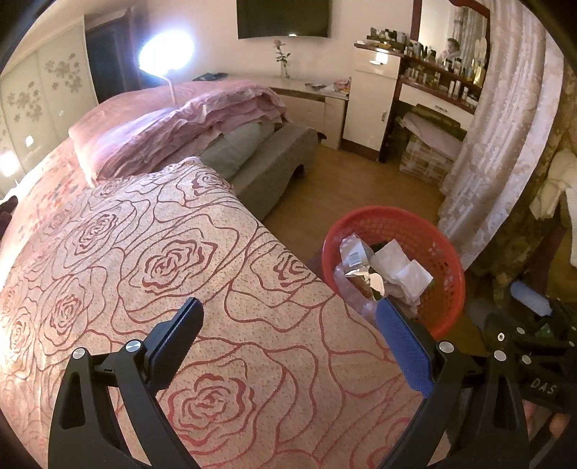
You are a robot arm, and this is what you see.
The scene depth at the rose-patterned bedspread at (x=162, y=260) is 19.5 cm.
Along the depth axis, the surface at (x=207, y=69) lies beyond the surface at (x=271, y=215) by 87.8 cm.
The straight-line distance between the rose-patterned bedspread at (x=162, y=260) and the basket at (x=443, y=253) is 36.6 cm.
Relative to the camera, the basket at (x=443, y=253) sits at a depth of 27.5 cm.
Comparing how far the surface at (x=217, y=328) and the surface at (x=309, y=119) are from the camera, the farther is the surface at (x=309, y=119).
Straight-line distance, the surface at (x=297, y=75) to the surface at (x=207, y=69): 125.6 cm.
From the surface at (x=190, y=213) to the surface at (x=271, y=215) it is 82.7 cm.
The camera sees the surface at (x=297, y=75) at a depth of 155.5 cm.
